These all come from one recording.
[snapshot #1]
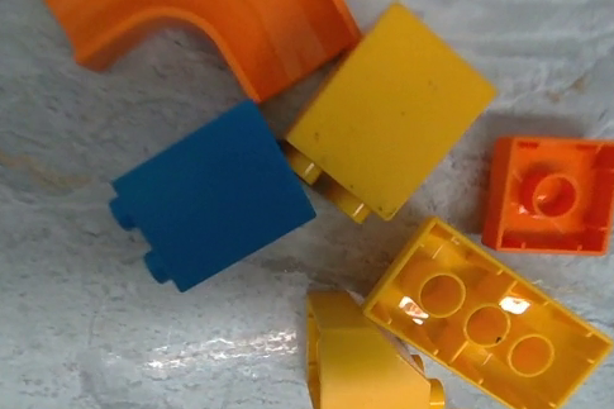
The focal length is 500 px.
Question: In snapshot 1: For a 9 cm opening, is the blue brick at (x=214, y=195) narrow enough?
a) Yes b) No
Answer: a

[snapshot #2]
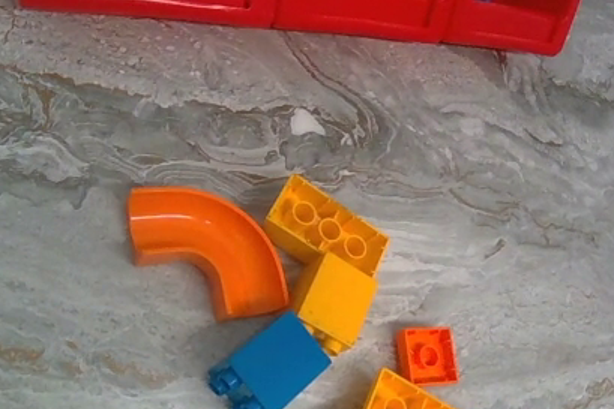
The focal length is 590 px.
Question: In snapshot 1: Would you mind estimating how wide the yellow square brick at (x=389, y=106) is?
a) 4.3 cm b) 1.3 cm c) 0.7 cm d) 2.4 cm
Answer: a

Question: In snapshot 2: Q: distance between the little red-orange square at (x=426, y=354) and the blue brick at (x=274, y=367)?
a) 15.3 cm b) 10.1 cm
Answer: b

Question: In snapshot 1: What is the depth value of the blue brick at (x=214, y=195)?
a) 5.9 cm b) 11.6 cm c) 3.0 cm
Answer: b

